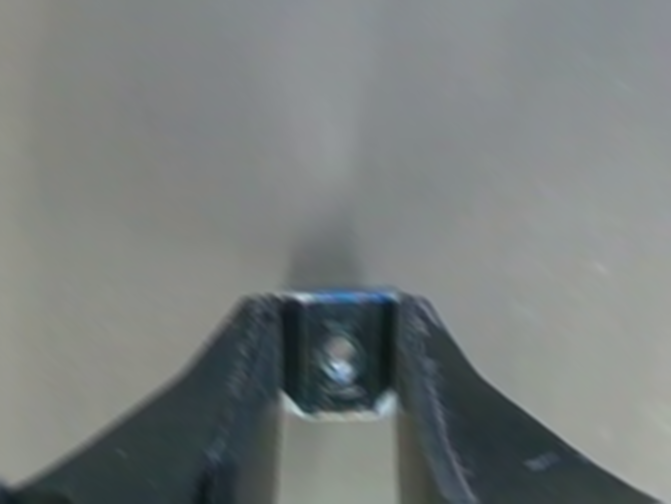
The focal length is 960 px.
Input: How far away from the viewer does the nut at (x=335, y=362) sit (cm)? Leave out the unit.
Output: 15.0
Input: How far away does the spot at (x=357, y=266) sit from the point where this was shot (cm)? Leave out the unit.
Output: 16.6
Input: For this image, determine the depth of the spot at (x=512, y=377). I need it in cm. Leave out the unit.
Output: 17.4
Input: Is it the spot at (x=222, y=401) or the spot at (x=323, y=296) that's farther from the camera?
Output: spot at (x=323, y=296)
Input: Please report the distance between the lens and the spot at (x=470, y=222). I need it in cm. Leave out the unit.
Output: 16.7
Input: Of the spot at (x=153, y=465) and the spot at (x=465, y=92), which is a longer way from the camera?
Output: spot at (x=465, y=92)
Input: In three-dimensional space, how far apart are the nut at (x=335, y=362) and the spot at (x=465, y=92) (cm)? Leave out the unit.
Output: 5.1
